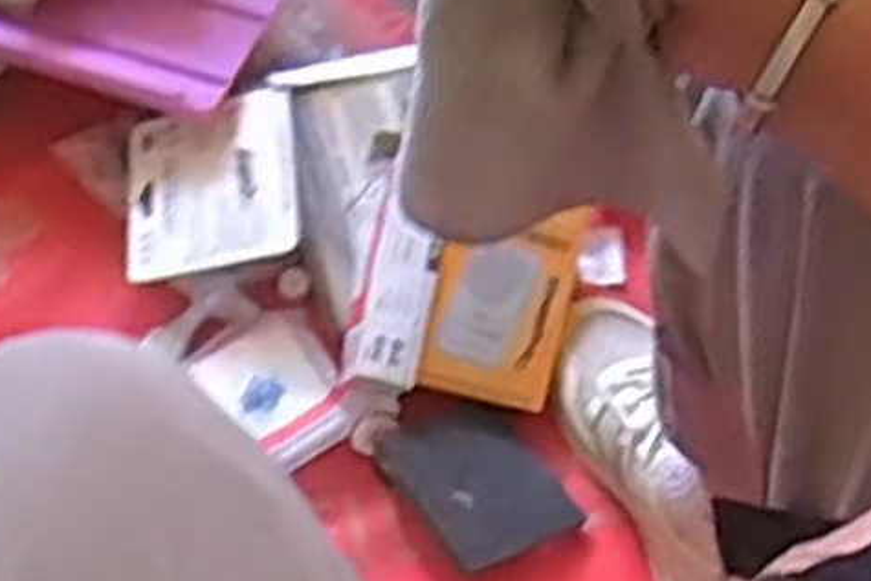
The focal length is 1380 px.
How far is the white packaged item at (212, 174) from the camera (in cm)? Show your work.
Opposite edges: (239, 95), (239, 272)
True span: about 11.2 cm
Apparent span = 272 - 95 = 177 px
Depth = focal length * true span / apparent span = 1380 * 11.2 / 177 = 87.3 cm
